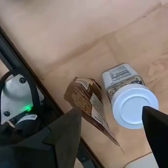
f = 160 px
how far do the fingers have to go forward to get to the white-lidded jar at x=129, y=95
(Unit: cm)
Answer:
3.6 cm
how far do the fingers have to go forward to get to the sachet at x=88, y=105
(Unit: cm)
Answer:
4.2 cm
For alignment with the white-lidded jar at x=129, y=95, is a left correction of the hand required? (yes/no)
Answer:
No
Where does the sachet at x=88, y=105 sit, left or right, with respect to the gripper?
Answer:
Left
